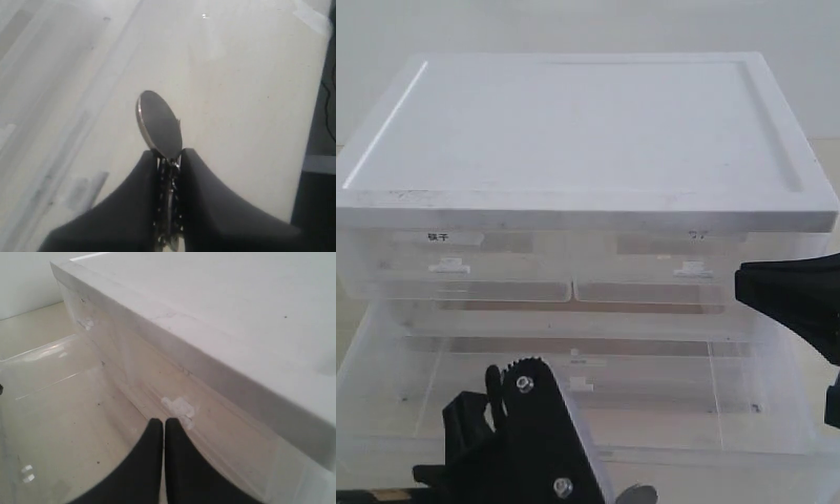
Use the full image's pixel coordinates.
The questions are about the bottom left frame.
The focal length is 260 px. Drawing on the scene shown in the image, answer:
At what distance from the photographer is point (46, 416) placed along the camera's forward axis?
412mm

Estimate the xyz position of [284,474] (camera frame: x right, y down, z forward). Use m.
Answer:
(0.045, 0.042, 0.102)

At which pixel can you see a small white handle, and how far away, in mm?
(178, 407), 147 mm

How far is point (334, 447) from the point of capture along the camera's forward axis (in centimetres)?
7.2

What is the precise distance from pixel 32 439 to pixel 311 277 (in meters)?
0.39

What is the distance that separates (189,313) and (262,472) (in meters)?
0.09

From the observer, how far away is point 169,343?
0.13m

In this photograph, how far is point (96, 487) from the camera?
66 mm

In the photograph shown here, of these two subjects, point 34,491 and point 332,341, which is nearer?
point 332,341

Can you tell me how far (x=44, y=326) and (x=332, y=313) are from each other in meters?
0.69

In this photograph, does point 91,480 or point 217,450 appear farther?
point 91,480

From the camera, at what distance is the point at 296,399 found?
80 mm

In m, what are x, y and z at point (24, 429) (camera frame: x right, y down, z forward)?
(-0.215, 0.093, 0.392)

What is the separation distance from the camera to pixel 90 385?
18.27 inches

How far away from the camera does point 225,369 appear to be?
10.0 centimetres

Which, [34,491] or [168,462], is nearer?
[168,462]

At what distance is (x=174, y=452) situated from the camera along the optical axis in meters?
0.09

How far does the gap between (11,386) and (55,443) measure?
191 mm
